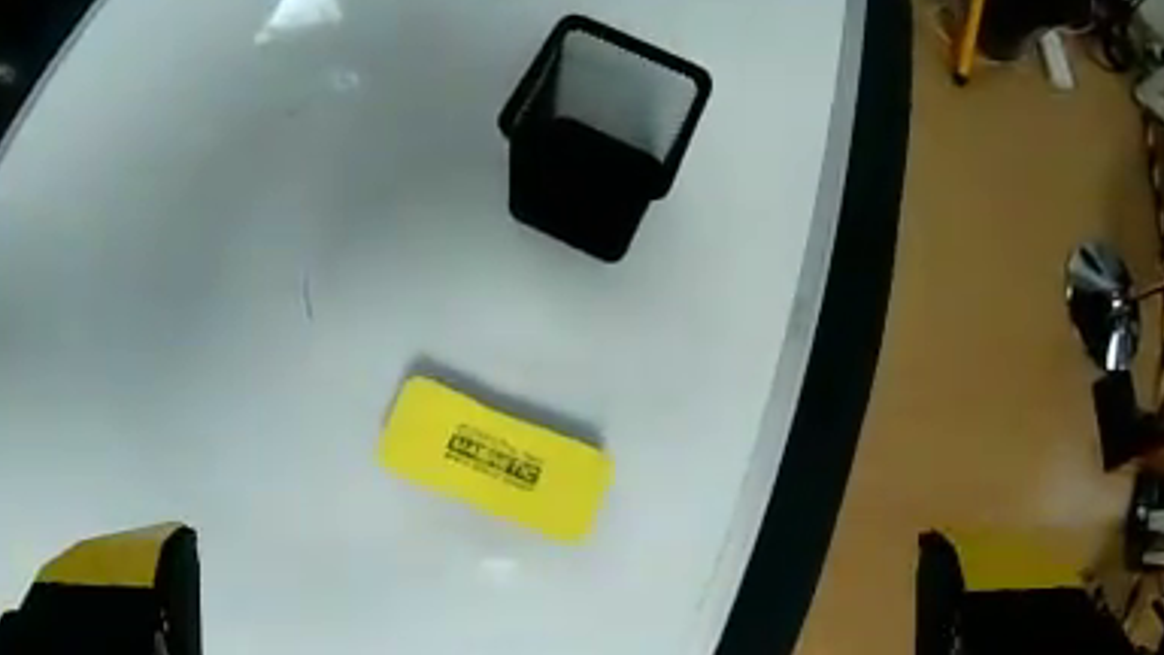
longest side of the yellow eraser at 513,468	11.0 cm
